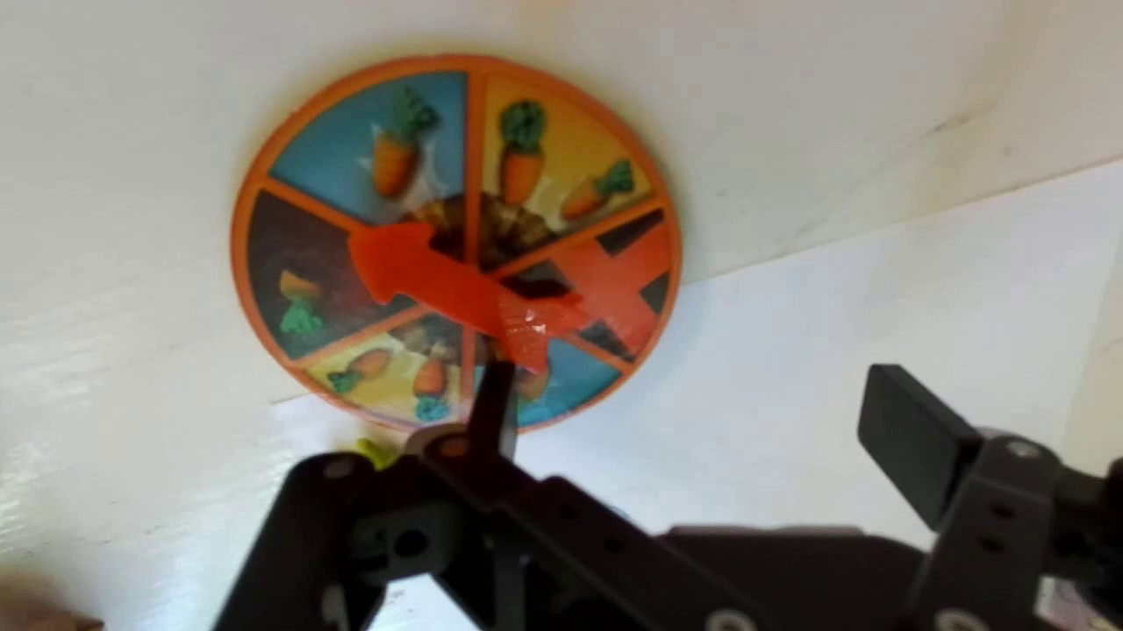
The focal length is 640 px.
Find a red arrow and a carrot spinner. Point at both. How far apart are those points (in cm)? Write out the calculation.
Red arrow: pixel (404, 268), depth ≈ 14.0 cm
Carrot spinner: pixel (411, 112), depth ≈ 12.2 cm
Gap across the image ≈ 2.9 cm
Depth gap = 14.0 - 12.2 = 1.8 cm
Straight-line distance = √(gap across the image² + depth gap²) = √(2.9² + 1.8²) = 3.4 cm
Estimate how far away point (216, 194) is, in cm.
12.8
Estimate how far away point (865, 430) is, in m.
0.16
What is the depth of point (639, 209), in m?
0.14
